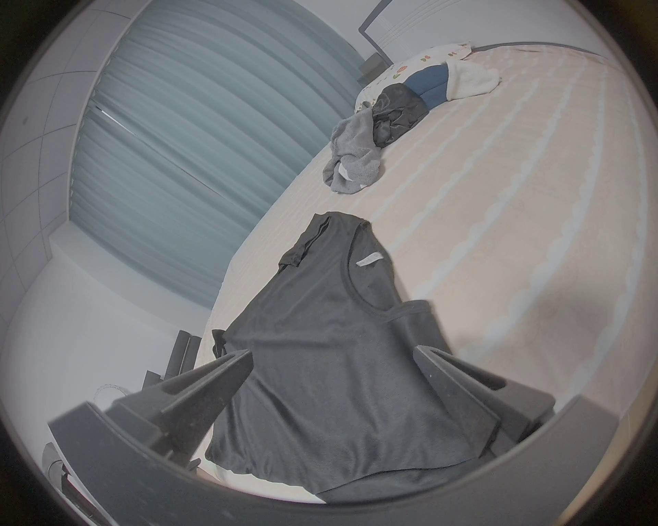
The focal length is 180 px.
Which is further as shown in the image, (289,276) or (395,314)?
(289,276)

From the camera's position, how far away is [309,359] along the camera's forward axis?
22.3cm

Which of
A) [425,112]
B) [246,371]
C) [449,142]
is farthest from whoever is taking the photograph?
[425,112]

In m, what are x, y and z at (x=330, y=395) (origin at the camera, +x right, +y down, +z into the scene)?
(0.003, 0.149, 0.173)

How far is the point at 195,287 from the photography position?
2.008 m

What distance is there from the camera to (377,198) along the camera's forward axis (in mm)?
302

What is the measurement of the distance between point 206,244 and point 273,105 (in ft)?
4.886

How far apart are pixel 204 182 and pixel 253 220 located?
58.6 cm

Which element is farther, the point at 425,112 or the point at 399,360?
the point at 425,112

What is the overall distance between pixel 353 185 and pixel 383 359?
34.2 centimetres

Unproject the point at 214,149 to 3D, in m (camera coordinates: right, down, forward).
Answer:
(-0.951, -0.953, 1.166)

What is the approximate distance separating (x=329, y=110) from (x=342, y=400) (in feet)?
5.568

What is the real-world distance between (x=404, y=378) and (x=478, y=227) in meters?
0.163

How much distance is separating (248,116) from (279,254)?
134.4 cm

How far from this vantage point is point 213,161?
4.010 ft

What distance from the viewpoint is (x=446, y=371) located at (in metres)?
0.060

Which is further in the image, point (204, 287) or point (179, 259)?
point (204, 287)

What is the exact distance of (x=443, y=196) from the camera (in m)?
0.198

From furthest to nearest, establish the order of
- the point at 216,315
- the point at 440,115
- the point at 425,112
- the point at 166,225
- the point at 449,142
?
the point at 166,225 → the point at 216,315 → the point at 425,112 → the point at 440,115 → the point at 449,142

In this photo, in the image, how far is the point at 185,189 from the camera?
1.296 metres

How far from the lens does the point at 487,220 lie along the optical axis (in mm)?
141

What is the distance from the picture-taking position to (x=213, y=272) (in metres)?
1.913

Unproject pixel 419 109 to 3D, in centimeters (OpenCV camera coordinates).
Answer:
(22.5, -38.3, 32.1)
